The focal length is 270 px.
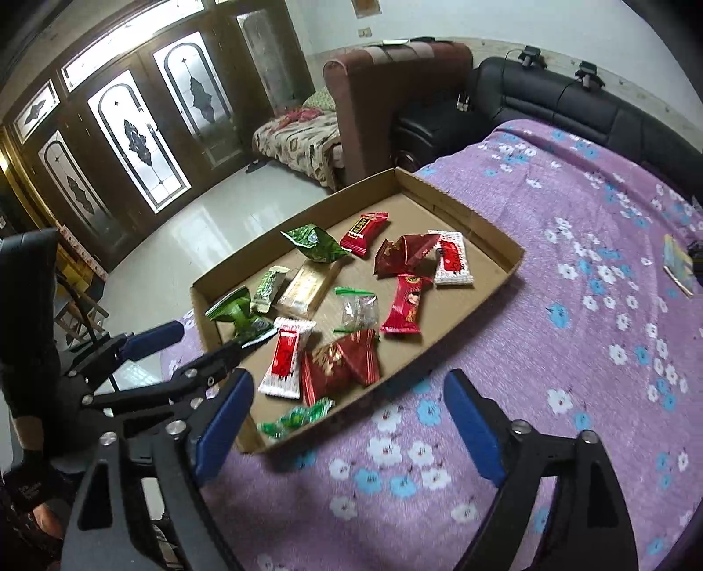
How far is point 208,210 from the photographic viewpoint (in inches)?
87.04

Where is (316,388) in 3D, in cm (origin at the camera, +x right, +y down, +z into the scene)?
(-2.5, 7.2, 20.1)

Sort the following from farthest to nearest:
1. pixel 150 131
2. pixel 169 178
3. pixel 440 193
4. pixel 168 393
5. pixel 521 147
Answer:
pixel 169 178
pixel 150 131
pixel 521 147
pixel 440 193
pixel 168 393

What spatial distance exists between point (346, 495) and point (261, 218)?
6.362 ft

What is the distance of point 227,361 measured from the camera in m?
0.15

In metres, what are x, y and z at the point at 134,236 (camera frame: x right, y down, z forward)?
(-2.350, -0.662, 2.231)

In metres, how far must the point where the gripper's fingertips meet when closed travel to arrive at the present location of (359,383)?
0.09

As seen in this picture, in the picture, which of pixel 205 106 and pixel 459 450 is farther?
pixel 205 106

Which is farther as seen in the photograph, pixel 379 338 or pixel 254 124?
pixel 254 124

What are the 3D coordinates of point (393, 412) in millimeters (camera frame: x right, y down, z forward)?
(36, 92, 198)

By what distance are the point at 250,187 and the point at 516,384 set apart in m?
2.52

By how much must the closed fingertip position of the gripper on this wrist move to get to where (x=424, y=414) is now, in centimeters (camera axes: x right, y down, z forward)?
(5.9, 5.7, 6.3)

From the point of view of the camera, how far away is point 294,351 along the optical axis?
220 mm

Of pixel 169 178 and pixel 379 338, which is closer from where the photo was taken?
pixel 379 338

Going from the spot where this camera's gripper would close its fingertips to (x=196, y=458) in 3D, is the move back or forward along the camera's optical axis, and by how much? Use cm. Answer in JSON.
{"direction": "back", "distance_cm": 7.0}

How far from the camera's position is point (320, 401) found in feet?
0.62

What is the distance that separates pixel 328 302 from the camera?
264 millimetres

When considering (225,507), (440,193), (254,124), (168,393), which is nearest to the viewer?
(168,393)

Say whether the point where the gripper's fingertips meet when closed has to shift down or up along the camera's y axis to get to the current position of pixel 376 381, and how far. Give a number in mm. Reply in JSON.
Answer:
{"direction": "down", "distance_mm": 25}

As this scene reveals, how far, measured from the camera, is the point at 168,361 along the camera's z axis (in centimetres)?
26.6

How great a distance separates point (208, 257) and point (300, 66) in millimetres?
2446

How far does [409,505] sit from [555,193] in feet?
1.43

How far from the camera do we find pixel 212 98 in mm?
1952

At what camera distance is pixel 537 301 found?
221mm

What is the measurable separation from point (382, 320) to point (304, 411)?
0.11 m

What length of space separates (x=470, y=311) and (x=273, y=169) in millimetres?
2573

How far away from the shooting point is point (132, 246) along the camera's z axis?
227.0 cm
